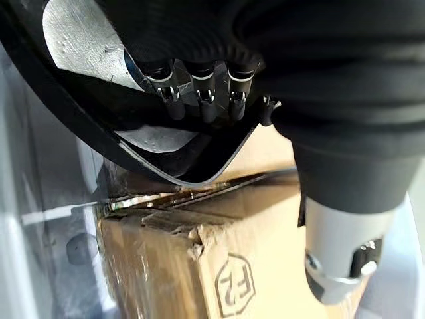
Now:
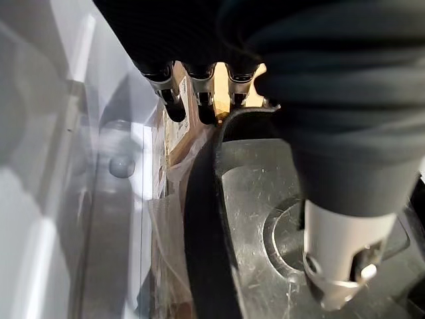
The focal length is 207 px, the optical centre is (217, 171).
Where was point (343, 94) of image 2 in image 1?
on the gripper
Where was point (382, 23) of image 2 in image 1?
on the gripper
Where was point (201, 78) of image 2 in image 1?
on the gripper
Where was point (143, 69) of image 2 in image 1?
on the gripper
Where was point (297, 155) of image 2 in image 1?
on the gripper
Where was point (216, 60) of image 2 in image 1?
on the gripper
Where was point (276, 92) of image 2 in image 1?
on the gripper
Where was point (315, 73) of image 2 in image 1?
on the gripper
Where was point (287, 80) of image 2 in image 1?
on the gripper
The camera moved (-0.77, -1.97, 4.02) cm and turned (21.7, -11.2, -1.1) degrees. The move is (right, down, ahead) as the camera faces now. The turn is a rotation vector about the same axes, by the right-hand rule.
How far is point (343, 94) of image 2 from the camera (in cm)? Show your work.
In image 1: it moves with the camera, so can't triangulate
Depth by eye ≈ 4.7 cm
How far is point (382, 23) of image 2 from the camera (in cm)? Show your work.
In image 1: it moves with the camera, so can't triangulate
Depth by eye ≈ 3.8 cm
